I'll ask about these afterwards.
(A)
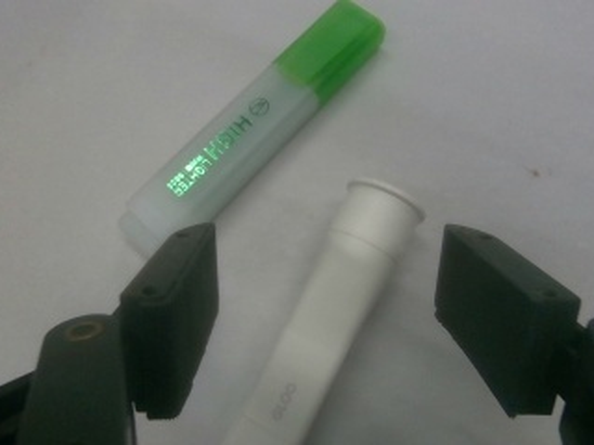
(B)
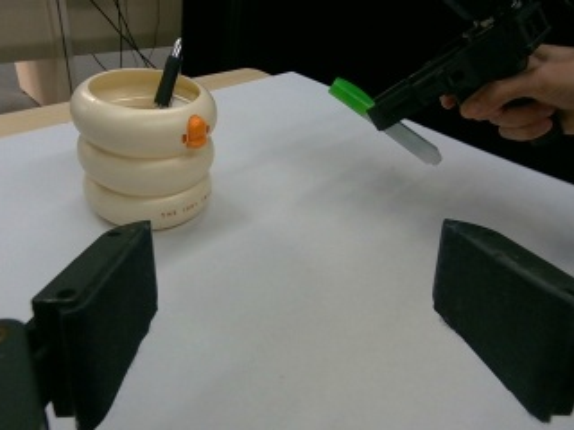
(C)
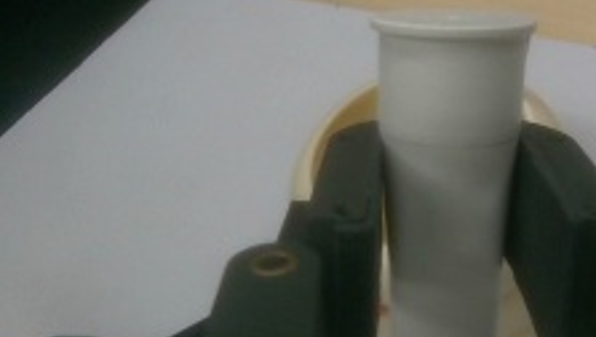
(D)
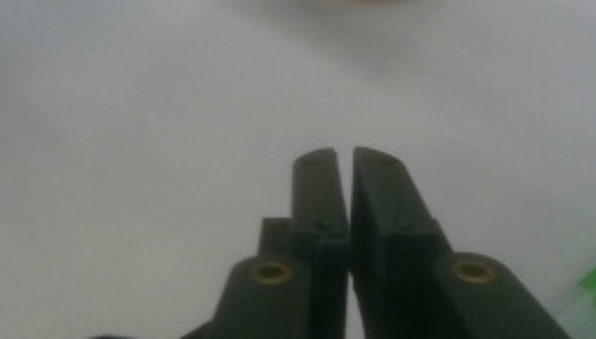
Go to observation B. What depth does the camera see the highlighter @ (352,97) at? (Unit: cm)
roughly 35.1 centimetres

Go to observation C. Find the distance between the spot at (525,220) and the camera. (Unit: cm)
roughly 8.0 centimetres

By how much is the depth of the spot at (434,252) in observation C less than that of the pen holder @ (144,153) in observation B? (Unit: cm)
17.2 centimetres

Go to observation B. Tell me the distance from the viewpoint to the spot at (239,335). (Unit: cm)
roughly 24.0 centimetres

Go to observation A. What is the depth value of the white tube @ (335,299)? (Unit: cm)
roughly 11.3 centimetres

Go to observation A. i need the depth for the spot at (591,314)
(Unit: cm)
roughly 12.7 centimetres

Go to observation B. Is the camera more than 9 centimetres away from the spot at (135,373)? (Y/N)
Y

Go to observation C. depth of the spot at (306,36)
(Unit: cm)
roughly 43.5 centimetres

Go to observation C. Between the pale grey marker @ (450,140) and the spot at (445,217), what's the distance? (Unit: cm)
roughly 1.2 centimetres

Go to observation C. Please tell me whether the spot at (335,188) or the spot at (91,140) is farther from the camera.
the spot at (91,140)

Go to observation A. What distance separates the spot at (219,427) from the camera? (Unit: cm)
roughly 12.7 centimetres

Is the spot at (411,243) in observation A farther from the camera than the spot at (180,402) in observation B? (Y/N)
N

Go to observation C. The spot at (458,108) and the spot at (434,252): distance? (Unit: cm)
roughly 2.3 centimetres

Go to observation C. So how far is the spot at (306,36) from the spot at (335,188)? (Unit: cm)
roughly 37.3 centimetres

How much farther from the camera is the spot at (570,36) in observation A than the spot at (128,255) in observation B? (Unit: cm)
7.7 centimetres

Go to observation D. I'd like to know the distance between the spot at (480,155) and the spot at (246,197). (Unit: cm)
roughly 8.7 centimetres

